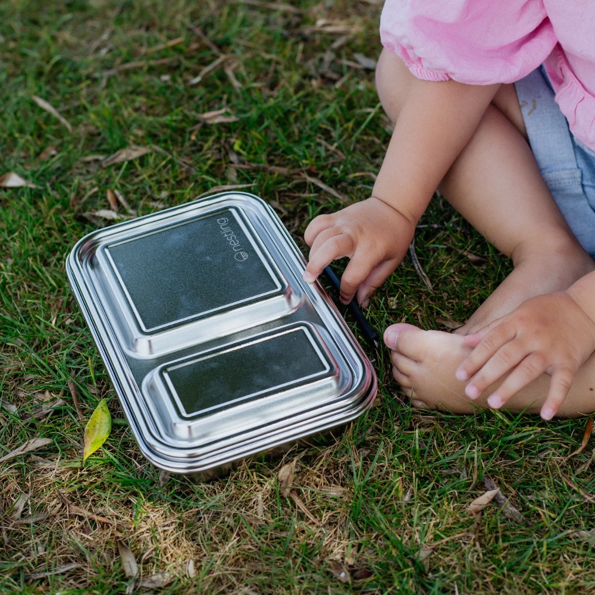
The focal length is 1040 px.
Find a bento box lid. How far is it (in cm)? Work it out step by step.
Location: (216, 332)
Opposite edges: (93, 232), (328, 428)
Size in pixels = √((328 - 93)² + (428 - 232)²) = 306 px
Physical size ≈ 20.0 cm
Distance = focal length × physical size / size in pixels = 1040 × 20.0 / 306 = 68.0 cm
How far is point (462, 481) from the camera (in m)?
0.653
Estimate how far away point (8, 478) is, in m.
0.674
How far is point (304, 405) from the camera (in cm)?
64.2
